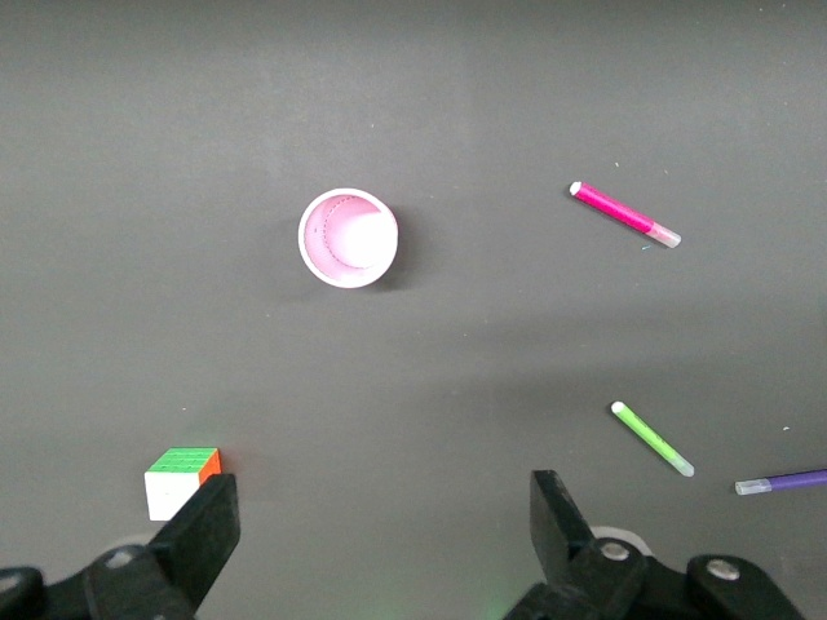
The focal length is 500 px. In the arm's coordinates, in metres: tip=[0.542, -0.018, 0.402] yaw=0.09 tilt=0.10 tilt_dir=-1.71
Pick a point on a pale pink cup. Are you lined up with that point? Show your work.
Pale pink cup: at (349, 233)
Spot straight below the gripper: (416, 303)
Gap right in the image ≈ -0.072 m
Gap up in the image ≈ 0.080 m
Image right, in the arm's axes = (cos(yaw), sin(yaw)) = (cos(0.09), sin(0.09)) = (0.996, 0.090)
Image up, in the arm's axes = (-sin(yaw), cos(yaw)) = (-0.090, 0.996)
Move = gap right × image right + gap up × image up = -0.072 × (0.996, 0.090) + 0.080 × (-0.090, 0.996) = (-0.079, 0.073) m
New position = tip + move = (0.542, -0.018) + (-0.079, 0.073) = (0.463, 0.055) m
Length of the move = √((-0.079)² + 0.073²) = 0.108 m
Lined up (within 0.02 m)? 0.108 ≥ 0.02, so no
